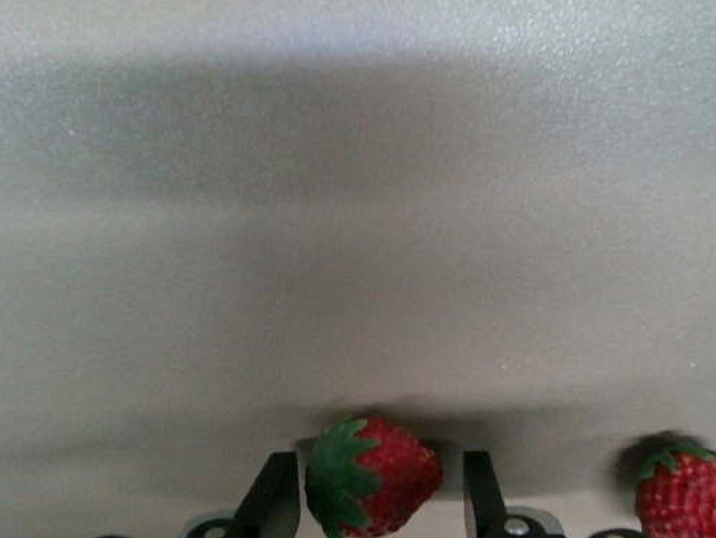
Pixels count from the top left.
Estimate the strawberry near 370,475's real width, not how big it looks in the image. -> Edge to edge, the strawberry near 370,475 spans 32 mm.
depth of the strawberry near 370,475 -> The depth of the strawberry near 370,475 is 133 mm.
